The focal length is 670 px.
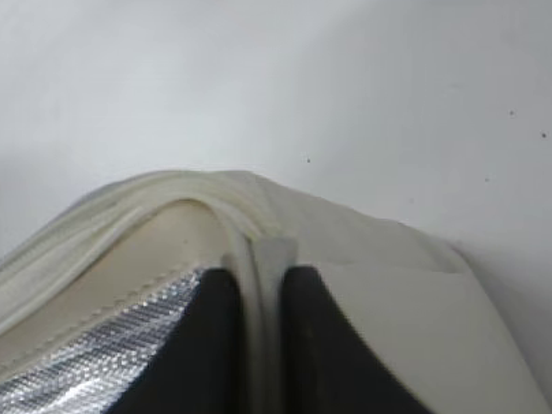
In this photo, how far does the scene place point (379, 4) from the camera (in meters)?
0.237

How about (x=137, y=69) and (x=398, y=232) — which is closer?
(x=398, y=232)

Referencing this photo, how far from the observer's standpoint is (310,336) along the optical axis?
9.3cm

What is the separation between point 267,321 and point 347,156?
13.7cm

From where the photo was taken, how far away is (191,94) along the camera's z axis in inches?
11.25

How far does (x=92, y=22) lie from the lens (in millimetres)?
336

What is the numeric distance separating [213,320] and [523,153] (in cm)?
13.6

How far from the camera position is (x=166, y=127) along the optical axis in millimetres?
292

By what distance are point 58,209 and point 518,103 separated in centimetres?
22.2

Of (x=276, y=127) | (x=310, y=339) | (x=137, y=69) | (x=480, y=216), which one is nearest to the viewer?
(x=310, y=339)

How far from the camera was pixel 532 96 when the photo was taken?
20.1 centimetres

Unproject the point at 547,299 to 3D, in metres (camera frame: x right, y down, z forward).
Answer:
(0.076, 0.026, 0.191)

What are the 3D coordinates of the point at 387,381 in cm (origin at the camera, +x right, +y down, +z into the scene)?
(1.4, 2.1, 8.3)

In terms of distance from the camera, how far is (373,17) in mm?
238

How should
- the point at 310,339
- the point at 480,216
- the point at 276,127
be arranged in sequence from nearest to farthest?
the point at 310,339, the point at 480,216, the point at 276,127

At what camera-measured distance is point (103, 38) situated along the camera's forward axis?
1.078 feet

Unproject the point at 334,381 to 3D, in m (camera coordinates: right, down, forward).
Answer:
(0.007, 0.021, 0.082)

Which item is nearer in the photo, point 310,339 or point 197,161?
point 310,339

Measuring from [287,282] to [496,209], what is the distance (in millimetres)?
113

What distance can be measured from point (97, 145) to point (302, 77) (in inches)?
4.63

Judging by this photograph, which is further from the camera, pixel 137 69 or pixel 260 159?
pixel 137 69

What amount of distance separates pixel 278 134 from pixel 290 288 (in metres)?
0.154

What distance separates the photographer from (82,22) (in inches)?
13.41
